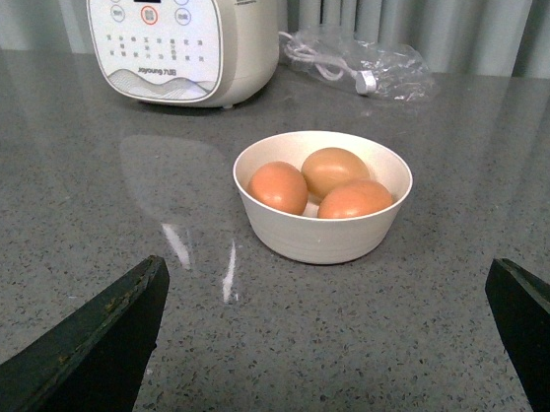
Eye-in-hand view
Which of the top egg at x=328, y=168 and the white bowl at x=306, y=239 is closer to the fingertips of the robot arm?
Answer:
The white bowl.
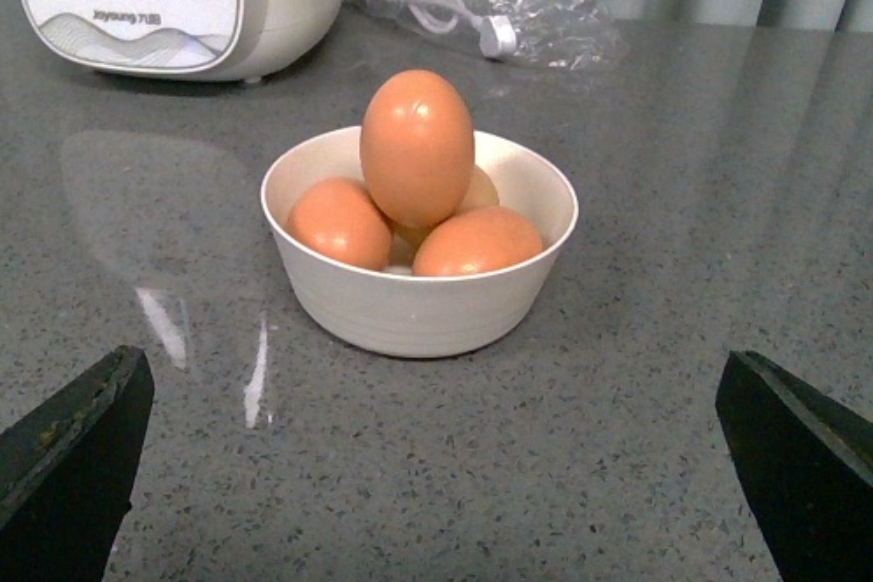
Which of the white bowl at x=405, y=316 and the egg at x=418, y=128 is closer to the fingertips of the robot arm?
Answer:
The white bowl.
